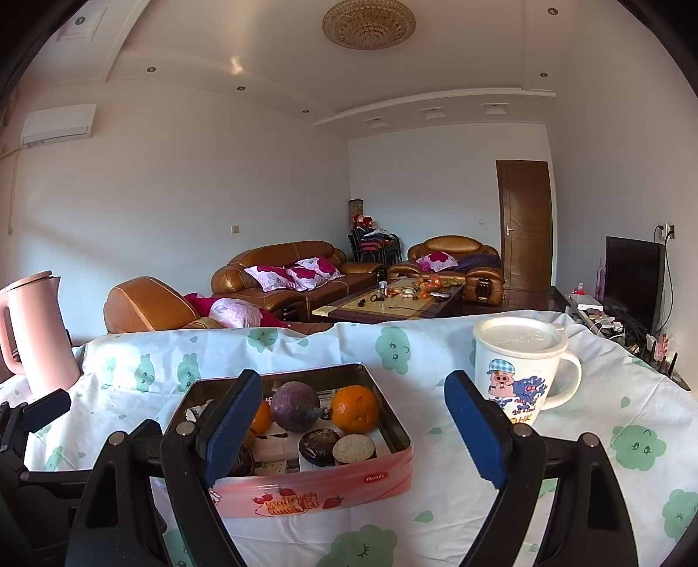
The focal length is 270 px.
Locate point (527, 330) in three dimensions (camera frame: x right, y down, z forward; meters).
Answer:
(0.181, 0.031, 0.233)

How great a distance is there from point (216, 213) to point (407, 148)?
330.3cm

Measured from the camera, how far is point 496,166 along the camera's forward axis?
3419 mm

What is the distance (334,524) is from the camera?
0.14 meters

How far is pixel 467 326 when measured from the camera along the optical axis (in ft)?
1.14

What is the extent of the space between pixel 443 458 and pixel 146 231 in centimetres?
265.4

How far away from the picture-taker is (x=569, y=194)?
2.50 m

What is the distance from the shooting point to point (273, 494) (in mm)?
139

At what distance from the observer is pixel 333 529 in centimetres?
13.6

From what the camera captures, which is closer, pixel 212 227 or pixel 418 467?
pixel 418 467

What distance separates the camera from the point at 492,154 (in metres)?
3.39

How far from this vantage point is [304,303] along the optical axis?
238.6 cm

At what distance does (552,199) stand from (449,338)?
441.6cm

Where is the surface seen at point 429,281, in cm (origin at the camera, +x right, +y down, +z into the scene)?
(64.9, -16.3, 219.1)

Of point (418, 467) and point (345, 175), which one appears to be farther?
point (345, 175)

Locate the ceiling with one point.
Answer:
(236,66)

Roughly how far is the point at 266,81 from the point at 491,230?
380.3 cm

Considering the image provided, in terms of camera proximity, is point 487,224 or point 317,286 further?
point 487,224
